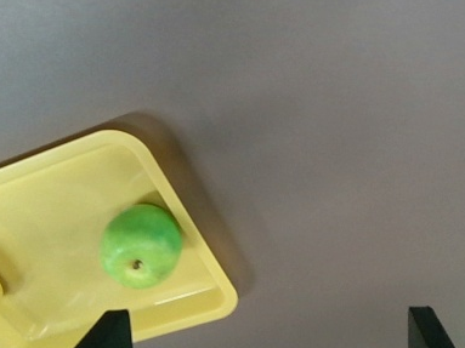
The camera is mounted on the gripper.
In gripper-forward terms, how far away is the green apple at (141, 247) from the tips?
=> 28.0 centimeters.
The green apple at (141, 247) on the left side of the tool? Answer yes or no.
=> Yes.
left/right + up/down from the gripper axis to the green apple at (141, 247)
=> 14.0 centimeters left, 7.1 centimeters down.
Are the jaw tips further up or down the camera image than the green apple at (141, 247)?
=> Down.
